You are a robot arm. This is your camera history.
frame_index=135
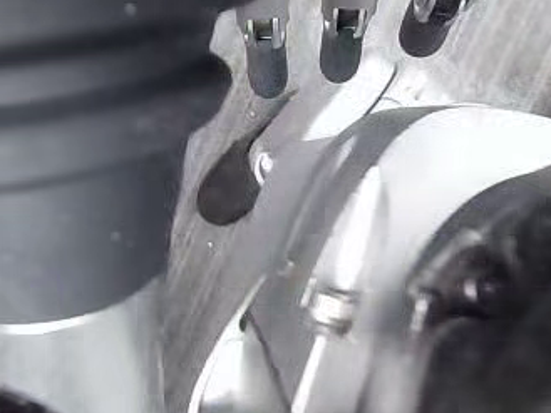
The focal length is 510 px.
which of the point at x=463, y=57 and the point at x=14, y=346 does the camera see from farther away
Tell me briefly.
Farther: the point at x=463, y=57
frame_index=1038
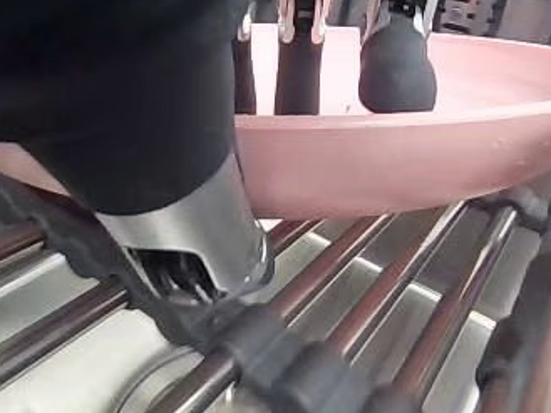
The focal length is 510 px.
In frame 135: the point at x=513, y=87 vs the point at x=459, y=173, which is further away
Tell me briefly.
Looks like the point at x=513, y=87.
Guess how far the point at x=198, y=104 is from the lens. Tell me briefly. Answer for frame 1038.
Approximately 0.060 m.
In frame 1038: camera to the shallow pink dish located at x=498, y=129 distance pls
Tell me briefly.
Approximately 0.086 m.
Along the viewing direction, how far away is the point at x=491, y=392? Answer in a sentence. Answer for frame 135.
The point at x=491, y=392 sits about 0.083 m away.
